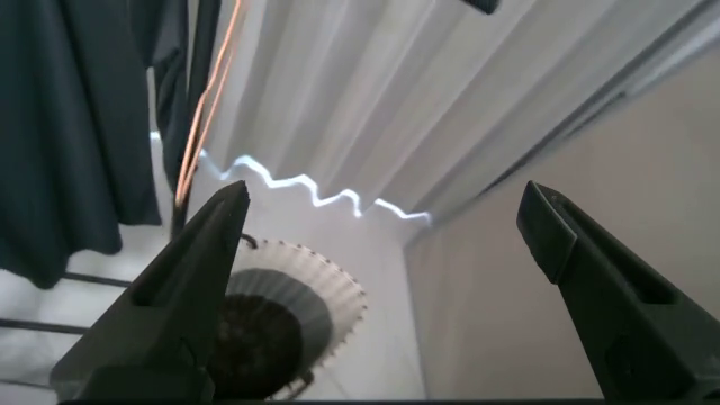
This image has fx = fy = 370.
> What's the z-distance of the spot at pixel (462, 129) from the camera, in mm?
Estimated at 1335mm.
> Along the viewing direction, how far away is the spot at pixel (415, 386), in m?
I'd estimate 1.294m.
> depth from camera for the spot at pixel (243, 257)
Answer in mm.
Around 908mm.
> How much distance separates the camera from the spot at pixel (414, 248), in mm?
Around 1545mm.
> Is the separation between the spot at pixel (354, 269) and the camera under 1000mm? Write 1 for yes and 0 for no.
0
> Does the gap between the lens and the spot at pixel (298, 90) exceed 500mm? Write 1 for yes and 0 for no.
1
